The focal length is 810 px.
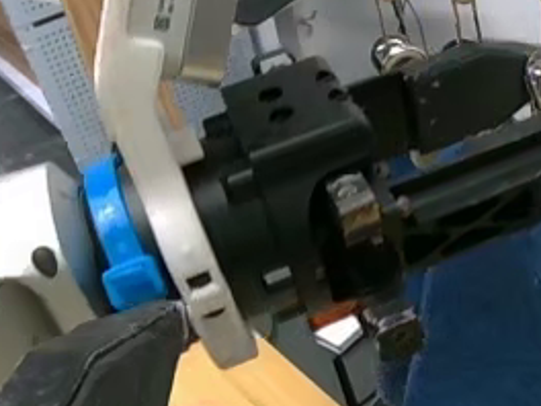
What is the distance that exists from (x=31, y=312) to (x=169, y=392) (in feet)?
0.312

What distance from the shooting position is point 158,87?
0.593 feet

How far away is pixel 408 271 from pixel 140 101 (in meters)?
0.077

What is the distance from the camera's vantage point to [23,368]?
82 mm

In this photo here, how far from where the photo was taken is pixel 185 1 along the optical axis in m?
0.176

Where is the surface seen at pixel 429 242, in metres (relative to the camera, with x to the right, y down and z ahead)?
(0.040, 0.010, 0.198)

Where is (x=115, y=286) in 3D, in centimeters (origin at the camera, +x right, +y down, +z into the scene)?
(-3.4, 1.9, 19.0)

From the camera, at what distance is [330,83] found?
0.203m

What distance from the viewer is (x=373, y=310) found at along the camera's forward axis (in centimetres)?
19.7

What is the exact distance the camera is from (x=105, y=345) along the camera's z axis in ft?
0.281

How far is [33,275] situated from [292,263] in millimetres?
58

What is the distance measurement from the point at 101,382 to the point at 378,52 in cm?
20.0

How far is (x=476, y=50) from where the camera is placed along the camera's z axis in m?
0.228

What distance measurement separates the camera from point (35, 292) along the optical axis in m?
0.184

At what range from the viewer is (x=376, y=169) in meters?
0.195

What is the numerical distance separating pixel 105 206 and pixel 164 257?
0.021 m

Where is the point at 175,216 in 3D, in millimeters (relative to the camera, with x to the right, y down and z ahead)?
(-21, 3, 186)
